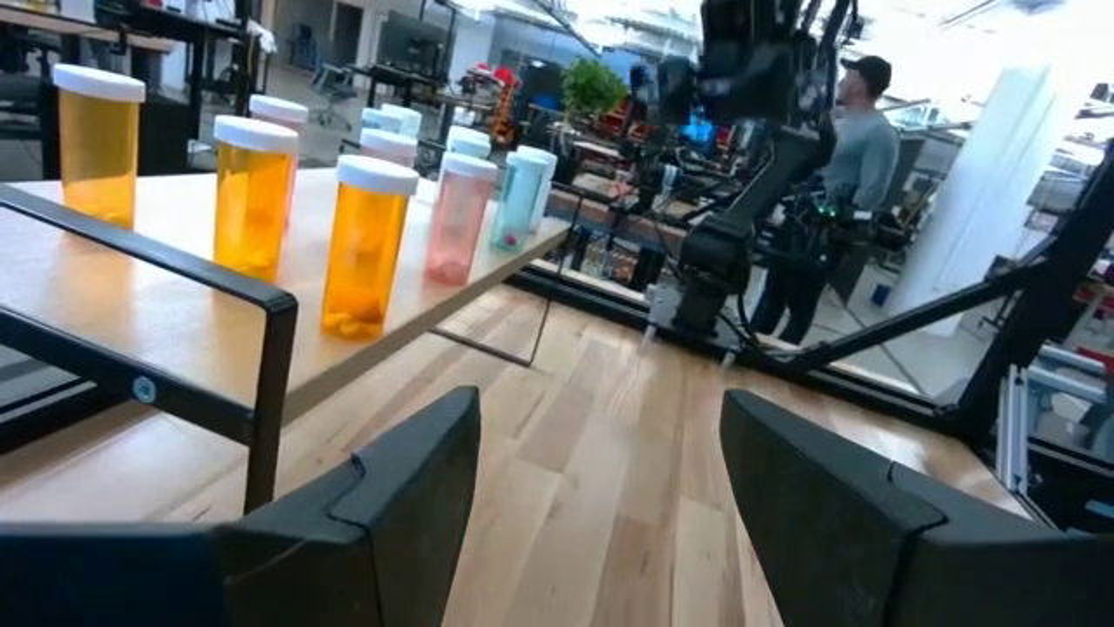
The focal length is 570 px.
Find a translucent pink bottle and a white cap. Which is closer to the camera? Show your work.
Translucent pink bottle: pixel (470, 173), depth ≈ 25.9 cm
White cap: pixel (87, 80), depth ≈ 19.8 cm
Compare the depths: 19.8 < 25.9
Answer: white cap
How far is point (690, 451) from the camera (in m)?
0.495
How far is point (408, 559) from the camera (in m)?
0.067
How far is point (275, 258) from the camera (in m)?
0.218
